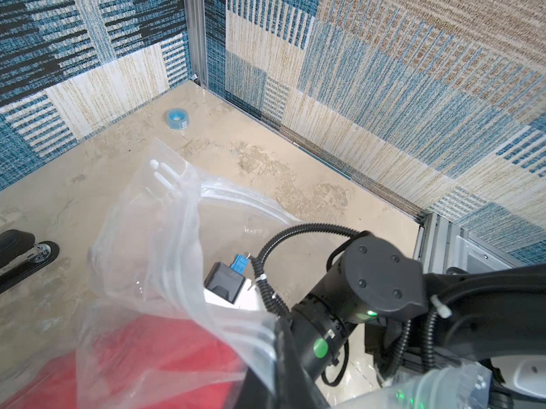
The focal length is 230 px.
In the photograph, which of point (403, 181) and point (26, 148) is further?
point (403, 181)

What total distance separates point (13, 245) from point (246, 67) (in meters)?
0.555

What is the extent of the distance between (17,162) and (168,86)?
0.353 meters

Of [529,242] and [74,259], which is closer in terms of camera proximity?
[74,259]

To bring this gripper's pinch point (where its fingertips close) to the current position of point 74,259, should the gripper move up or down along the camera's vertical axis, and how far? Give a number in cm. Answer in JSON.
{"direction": "down", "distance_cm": 3.5}

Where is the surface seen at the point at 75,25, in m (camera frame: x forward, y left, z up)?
(0.386, 0.337, 0.287)

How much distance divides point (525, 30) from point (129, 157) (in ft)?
2.234

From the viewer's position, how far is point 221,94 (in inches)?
27.64

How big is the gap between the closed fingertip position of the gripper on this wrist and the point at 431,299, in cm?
15.8

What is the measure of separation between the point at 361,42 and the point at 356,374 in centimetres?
53.2

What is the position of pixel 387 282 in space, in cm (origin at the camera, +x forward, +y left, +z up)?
(17.6, -8.8, -5.6)

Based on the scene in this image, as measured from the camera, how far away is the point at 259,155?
0.554 meters

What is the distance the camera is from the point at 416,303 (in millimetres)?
173

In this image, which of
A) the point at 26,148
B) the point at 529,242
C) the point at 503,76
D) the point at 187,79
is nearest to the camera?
the point at 503,76

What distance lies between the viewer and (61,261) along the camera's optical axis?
0.370 meters

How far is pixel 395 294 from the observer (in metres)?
0.174

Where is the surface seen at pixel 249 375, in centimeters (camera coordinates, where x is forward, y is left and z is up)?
(6.7, 0.7, -4.6)

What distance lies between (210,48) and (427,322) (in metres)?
0.716

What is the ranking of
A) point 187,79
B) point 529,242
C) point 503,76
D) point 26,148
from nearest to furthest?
point 503,76 < point 26,148 < point 529,242 < point 187,79

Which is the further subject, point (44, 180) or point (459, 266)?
point (459, 266)

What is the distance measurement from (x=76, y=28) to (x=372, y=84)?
542mm

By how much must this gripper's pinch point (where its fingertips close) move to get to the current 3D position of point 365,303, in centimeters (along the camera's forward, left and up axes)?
(7.1, -6.6, -1.9)

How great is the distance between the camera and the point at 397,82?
419 mm

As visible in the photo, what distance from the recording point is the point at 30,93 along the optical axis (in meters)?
0.386

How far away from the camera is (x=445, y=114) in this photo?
16.02 inches

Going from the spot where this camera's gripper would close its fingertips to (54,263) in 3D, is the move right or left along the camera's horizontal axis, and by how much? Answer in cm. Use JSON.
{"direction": "left", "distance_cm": 34.6}

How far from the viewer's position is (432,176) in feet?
1.635
